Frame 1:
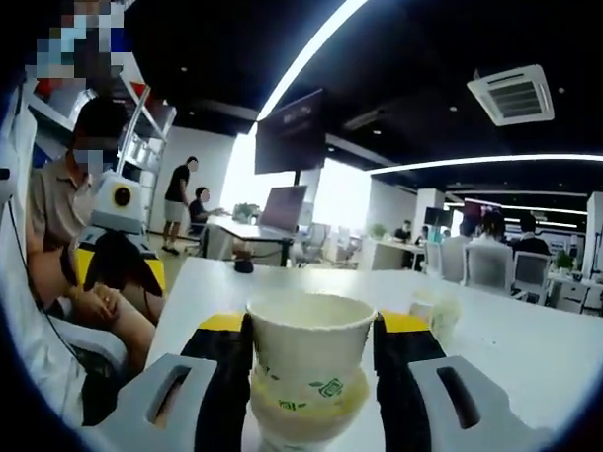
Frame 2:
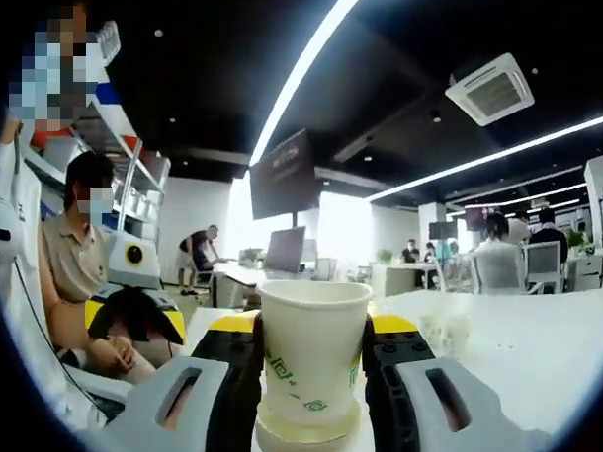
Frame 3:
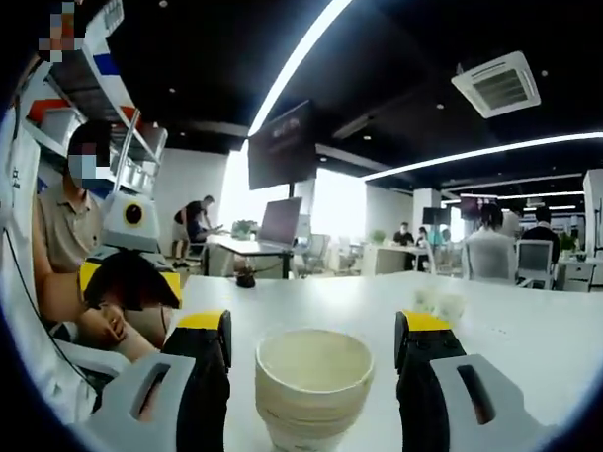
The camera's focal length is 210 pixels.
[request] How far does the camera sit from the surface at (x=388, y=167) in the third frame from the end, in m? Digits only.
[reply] 5.38
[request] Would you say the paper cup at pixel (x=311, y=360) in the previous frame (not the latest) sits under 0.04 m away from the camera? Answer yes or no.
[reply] no
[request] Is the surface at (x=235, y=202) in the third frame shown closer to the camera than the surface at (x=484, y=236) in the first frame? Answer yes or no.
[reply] no
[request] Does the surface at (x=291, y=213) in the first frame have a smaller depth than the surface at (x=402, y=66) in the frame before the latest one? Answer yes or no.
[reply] yes
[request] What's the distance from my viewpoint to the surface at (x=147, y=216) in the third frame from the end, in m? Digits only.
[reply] 2.93
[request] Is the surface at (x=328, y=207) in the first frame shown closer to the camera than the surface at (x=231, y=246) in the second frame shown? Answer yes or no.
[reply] no
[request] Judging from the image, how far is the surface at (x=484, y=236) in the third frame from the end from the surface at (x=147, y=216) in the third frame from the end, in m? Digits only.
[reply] 4.41
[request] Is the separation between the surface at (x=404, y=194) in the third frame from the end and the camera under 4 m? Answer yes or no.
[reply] no
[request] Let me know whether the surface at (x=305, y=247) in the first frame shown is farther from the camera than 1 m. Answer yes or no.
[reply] yes
